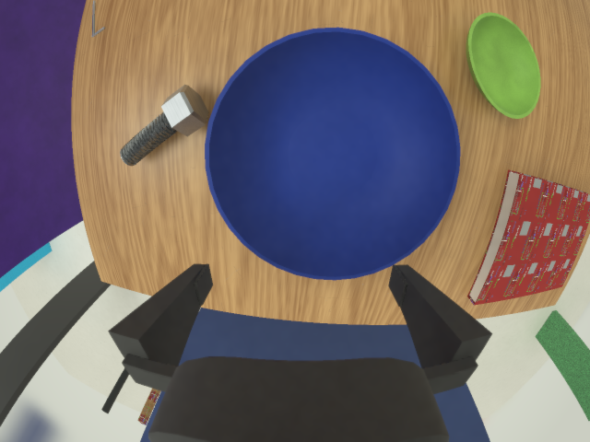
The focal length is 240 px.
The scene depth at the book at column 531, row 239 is 176 mm.
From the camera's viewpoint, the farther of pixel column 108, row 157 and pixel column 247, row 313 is pixel column 247, row 313.
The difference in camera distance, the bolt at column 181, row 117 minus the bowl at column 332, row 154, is -33 mm.
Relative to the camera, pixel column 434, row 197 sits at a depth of 152 mm.
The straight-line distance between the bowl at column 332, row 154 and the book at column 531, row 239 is 242 mm.
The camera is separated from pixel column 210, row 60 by 150 mm.
